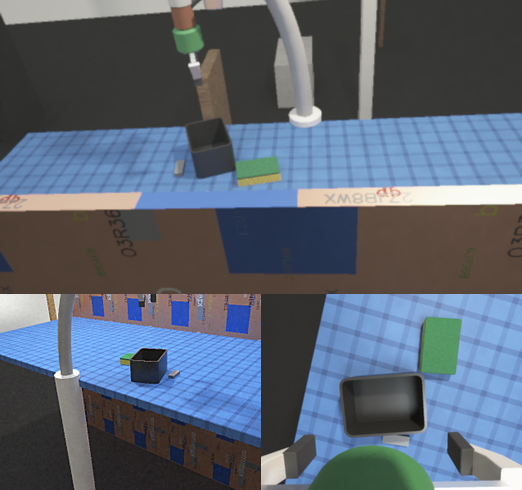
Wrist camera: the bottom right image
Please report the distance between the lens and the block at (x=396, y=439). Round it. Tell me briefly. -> I'd say 39 cm.
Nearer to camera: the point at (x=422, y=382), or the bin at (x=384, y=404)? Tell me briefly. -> The point at (x=422, y=382), by the look of it.
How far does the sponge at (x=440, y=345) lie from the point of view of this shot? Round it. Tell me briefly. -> Around 35 cm.
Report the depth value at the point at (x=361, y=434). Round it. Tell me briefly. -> Somewhere near 32 cm.
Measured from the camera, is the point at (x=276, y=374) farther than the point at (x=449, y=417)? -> yes
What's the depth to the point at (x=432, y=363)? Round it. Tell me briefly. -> Looks like 35 cm.
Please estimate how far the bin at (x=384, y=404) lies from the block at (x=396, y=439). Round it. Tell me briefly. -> approx 8 cm
